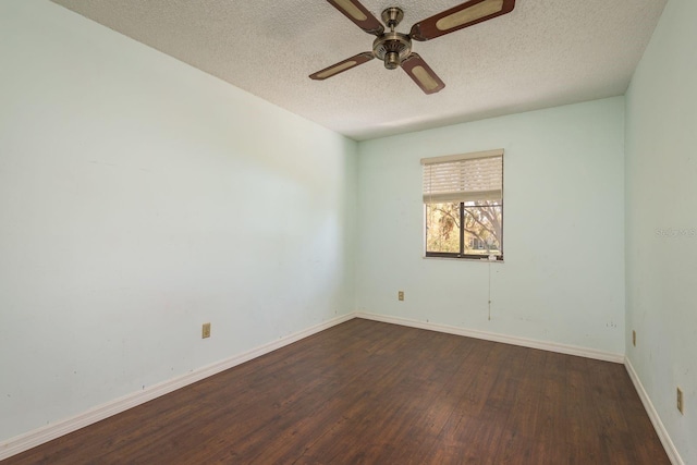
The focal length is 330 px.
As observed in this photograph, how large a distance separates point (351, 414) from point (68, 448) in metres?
1.58

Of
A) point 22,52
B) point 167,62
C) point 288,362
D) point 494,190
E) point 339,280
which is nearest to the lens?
point 22,52

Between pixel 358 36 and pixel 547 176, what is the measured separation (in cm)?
242

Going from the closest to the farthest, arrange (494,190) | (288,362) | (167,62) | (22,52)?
(22,52), (167,62), (288,362), (494,190)

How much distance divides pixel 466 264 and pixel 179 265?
295cm

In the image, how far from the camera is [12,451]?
67.5 inches

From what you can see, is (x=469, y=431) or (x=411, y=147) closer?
(x=469, y=431)

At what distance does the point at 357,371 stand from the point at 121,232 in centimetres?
207

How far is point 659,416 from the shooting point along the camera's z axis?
1.92 meters

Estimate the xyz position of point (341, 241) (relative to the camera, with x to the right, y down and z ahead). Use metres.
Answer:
(-0.09, 0.12, 4.34)

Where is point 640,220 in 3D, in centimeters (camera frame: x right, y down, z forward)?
(213, -9, 238)

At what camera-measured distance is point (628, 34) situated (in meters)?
2.08

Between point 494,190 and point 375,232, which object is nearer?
point 494,190

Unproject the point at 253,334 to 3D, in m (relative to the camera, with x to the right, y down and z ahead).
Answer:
(-0.90, 0.96, 3.08)

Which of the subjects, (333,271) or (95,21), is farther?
(333,271)

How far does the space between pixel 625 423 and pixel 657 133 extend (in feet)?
5.90

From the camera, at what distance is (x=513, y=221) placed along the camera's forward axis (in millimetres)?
3512

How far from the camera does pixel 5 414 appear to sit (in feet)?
5.60

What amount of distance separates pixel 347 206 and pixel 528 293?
93.7 inches

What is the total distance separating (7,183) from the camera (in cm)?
173

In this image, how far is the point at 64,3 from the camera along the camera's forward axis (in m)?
1.90

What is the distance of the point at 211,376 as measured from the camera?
268cm

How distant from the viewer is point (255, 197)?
3.13 metres
